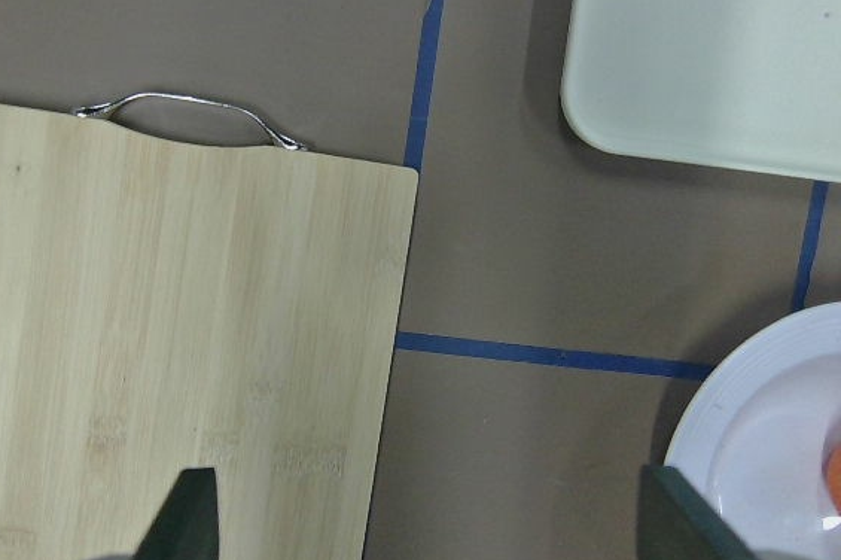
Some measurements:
How far should you strafe to line up with the white round plate at [759, 428] in millimeters?
=> Right by 213 mm.
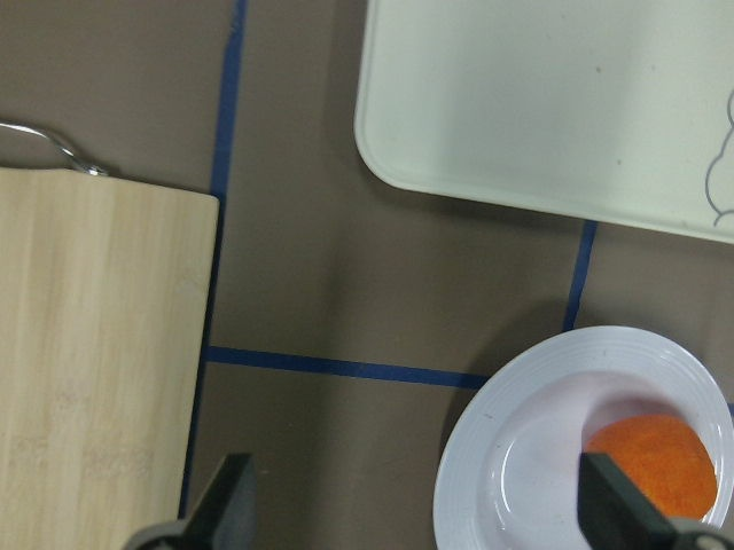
How far should you strafe to line up with the white round plate at [508, 476] in millimeters?
=> Right by 81 mm.
